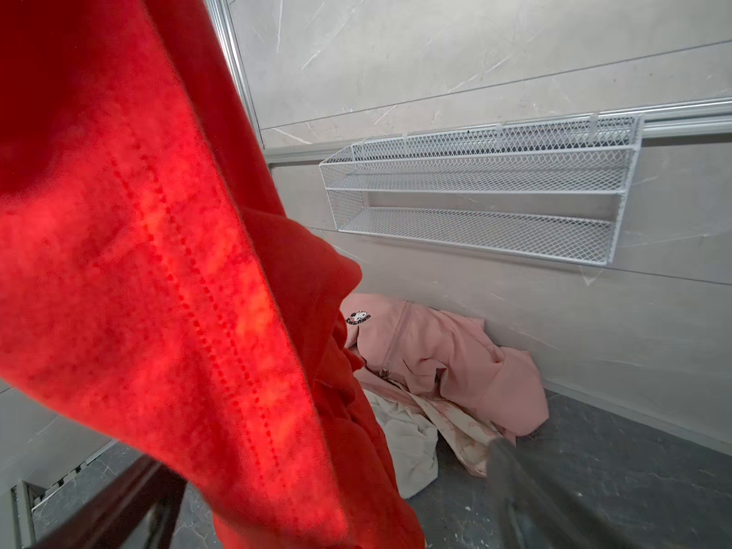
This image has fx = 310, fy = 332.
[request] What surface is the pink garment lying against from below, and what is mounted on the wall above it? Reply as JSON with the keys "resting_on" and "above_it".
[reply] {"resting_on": "floor", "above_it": "wire mesh shelf"}
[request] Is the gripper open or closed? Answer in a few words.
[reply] It is open.
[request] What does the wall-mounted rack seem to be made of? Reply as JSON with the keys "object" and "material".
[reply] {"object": "wall-mounted rack", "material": "metal mesh"}
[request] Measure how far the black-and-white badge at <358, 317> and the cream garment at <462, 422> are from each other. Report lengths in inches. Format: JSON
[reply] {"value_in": 9.8}
